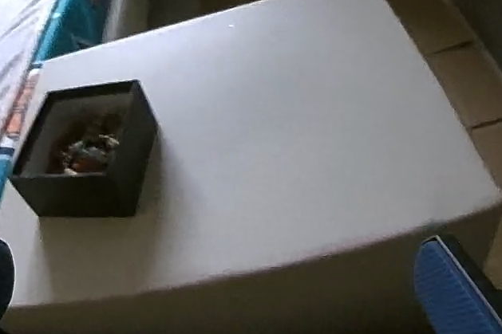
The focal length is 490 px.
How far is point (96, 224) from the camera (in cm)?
40.7
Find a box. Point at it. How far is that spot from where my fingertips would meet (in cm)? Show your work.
Where the fingertips would meet: at (212, 238), depth ≈ 12.9 cm
Box: at (91, 194), depth ≈ 39.1 cm
Forward = object depth - fingertip depth = 39.1 - 12.9 = 26.2 cm
Right of the fingertips ≈ -9.7 cm
Down from the fingertips ≈ 3.9 cm
Straight-line distance = sqrt(forward^2 + right^2 + down^2) = sqrt(26.2^2 + (-9.7)^2 + 3.9^2) = 28.2 cm
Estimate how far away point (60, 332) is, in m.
0.389
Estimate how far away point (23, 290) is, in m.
0.371
